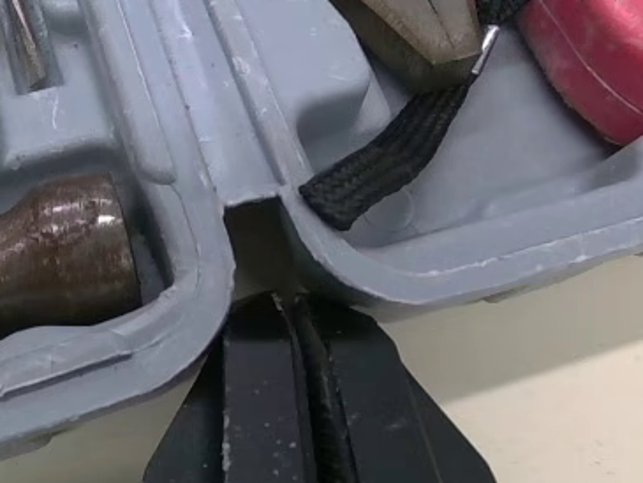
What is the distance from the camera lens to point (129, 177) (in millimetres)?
87

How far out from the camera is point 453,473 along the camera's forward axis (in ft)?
0.222

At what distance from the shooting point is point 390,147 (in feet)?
0.317

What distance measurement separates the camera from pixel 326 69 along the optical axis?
96 millimetres

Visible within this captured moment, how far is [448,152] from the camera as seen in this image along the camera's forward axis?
0.363ft

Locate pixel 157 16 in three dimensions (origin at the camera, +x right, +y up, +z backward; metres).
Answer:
(-0.022, 0.030, -0.092)

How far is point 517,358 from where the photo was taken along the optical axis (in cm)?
10.7

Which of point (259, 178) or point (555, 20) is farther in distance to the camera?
point (555, 20)

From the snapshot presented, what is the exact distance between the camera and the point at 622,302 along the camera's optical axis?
0.113 m

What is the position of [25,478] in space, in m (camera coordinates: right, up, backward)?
(-0.040, -0.032, -0.087)

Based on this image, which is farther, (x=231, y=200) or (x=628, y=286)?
(x=628, y=286)

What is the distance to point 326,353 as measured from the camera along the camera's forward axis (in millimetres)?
82

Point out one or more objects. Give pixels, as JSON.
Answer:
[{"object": "hinge notch", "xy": [261, 249]}]

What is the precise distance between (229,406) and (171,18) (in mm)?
53

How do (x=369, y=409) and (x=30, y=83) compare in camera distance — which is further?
(x=30, y=83)

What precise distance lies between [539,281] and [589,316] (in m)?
0.025

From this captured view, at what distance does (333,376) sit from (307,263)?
15 millimetres
